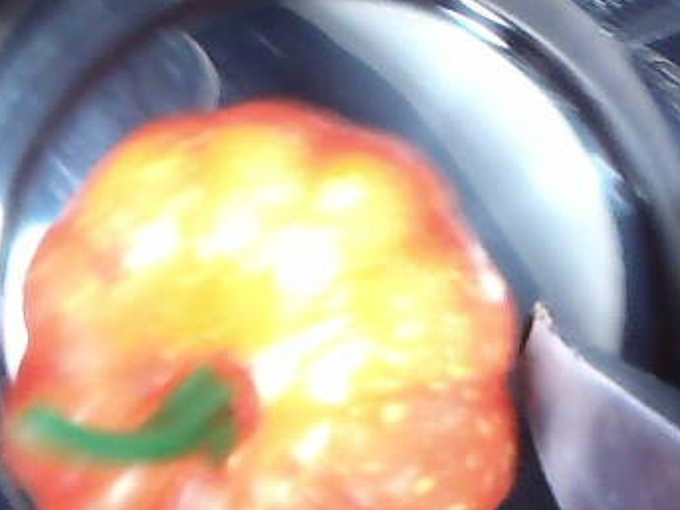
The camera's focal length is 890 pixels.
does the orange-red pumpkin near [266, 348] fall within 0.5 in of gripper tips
nope
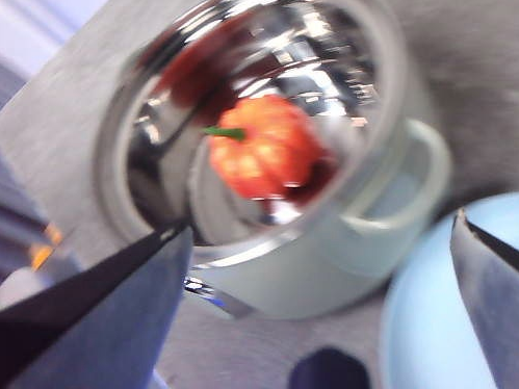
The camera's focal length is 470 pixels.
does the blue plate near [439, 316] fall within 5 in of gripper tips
nope
